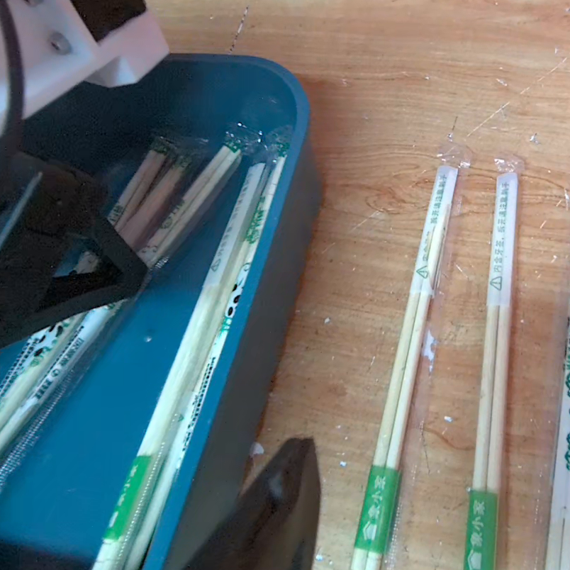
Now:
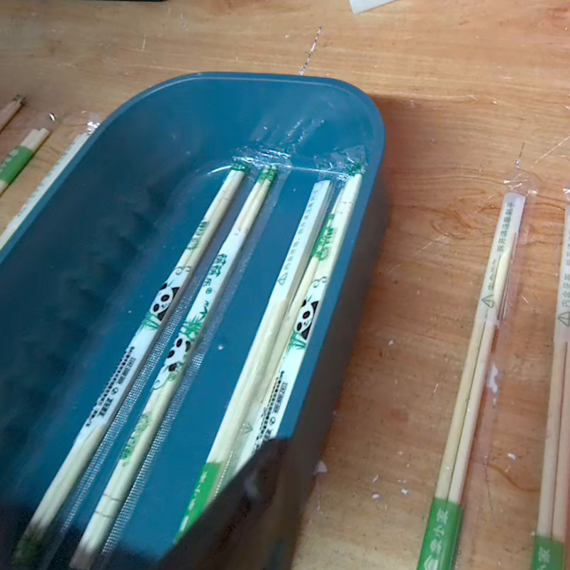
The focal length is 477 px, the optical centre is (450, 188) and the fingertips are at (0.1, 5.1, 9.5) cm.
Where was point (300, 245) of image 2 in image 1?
[234, 230]
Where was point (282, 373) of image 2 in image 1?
[213, 359]
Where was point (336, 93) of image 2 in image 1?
[262, 72]
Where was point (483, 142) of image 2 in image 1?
[416, 117]
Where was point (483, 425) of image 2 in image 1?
[419, 391]
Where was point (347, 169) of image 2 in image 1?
[277, 150]
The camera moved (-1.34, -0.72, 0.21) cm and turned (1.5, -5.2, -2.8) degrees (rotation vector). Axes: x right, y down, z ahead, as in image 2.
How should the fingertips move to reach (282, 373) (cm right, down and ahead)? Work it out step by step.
Match in image 1: (213, 359)
Lens distortion: small
Corrected for the turn = (213, 359) rotated by (-1.5, 5.2, 2.8) degrees = (255, 356)
Shift in x = 255 - 282 = -27 px
Pixels from centre = 255 - 450 = -195 px
Depth = (focal length * move right - pixels from centre * move ahead) / shift = (477 * (-1.34) - (-195) * 0.21) / (-27) = (-639.18 - (-40.95)) / (-27) = -598.23 / (-27) = 22.2 cm
Right of the camera: about -7.8 cm
Down from the camera: about 8.0 cm
Offset = (right, down, depth) - fingertips = (-7.8, 8.0, 22.2) - (0.1, 5.1, 9.5) = (-7.9, 2.9, 12.7) cm
Between the fingers? no
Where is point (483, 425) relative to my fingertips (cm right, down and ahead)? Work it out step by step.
Match in image 1: (419, 391)
Lens distortion: small
Corrected for the turn = (419, 391) rotated by (-1.5, 5.2, 2.8) degrees = (452, 405)
Shift in x = 452 - 483 = -31 px
Pixels from centre = 452 - 450 = 2 px
Depth = (focal length * move right - pixels from centre * move ahead) / shift = (477 * (-1.34) - 2 * 0.21) / (-31) = (-639.18 - 0.42) / (-31) = -639.6 / (-31) = 20.6 cm
Right of the camera: about 1.4 cm
Down from the camera: about 9.5 cm
Offset = (right, down, depth) - fingertips = (1.4, 9.5, 20.6) - (0.1, 5.1, 9.5) = (1.3, 4.4, 11.1) cm
Between the fingers? no
